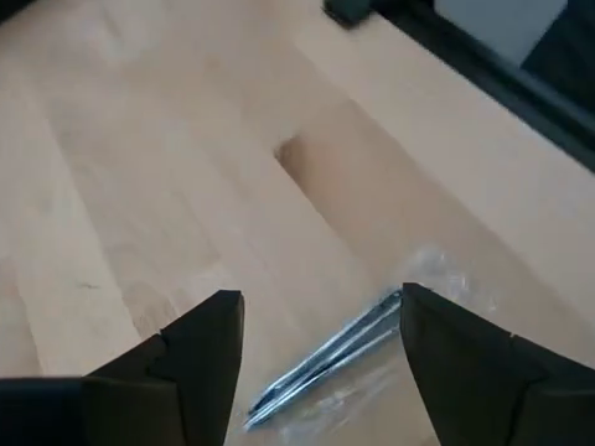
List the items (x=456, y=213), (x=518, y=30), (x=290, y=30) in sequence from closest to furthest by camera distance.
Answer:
(x=456, y=213), (x=518, y=30), (x=290, y=30)

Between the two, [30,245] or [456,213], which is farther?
[30,245]

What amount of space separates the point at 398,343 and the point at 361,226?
49 mm

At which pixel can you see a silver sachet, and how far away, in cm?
[345, 357], 14.7 cm

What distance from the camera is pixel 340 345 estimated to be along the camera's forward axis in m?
0.149

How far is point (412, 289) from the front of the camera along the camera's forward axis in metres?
0.103

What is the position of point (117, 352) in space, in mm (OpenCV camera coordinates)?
(-77, 56, 168)

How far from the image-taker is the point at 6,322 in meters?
0.186

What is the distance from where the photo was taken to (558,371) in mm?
63

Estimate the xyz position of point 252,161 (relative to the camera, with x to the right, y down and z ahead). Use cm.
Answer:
(-2.2, -2.9, 19.3)

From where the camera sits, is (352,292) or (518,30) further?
(518,30)

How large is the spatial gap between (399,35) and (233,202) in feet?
0.388

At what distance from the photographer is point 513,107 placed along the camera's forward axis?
0.173 m

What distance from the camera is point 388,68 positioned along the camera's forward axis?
196 millimetres

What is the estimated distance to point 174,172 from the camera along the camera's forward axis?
0.201 meters

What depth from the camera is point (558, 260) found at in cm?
14.4

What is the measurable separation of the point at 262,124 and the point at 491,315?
0.433 feet
